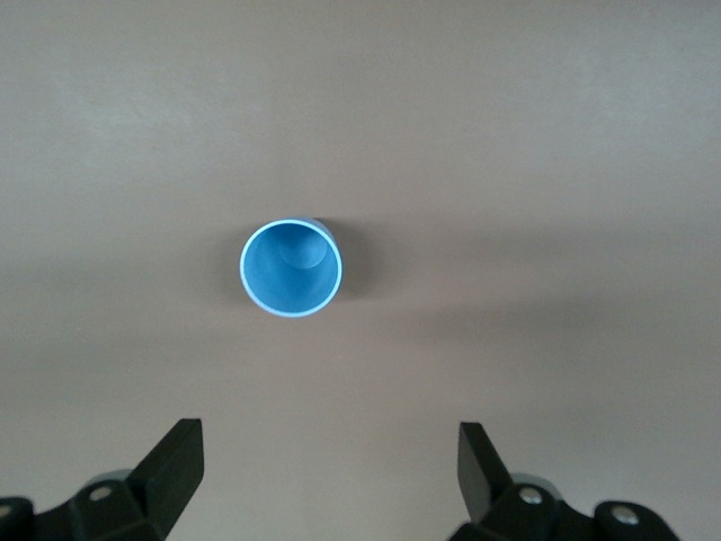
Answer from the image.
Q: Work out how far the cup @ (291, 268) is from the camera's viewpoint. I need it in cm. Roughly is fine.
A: Around 44 centimetres.
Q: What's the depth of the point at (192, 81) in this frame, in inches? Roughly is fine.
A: Maybe 16 inches.
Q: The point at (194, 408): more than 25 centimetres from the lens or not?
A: Yep.
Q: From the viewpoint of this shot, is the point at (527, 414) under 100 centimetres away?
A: Yep.
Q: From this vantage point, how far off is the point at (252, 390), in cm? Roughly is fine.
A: 48 centimetres.
